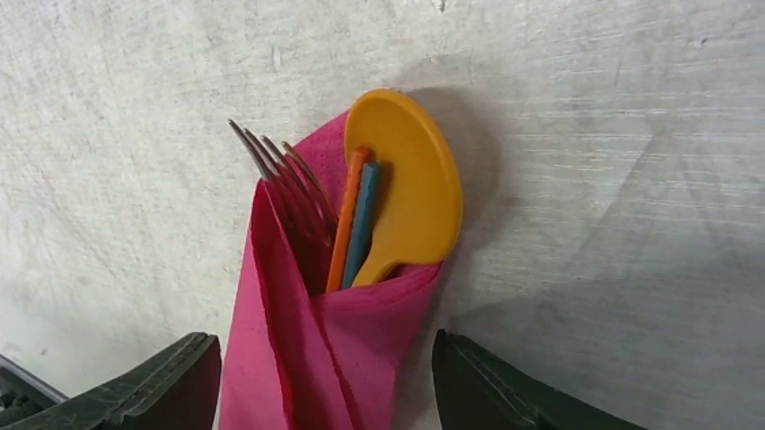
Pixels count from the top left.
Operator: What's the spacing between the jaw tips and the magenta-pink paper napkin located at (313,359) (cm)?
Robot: 0.9 cm
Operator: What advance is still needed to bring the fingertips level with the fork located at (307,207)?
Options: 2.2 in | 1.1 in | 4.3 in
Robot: 1.1 in
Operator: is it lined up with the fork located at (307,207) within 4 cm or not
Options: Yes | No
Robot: Yes
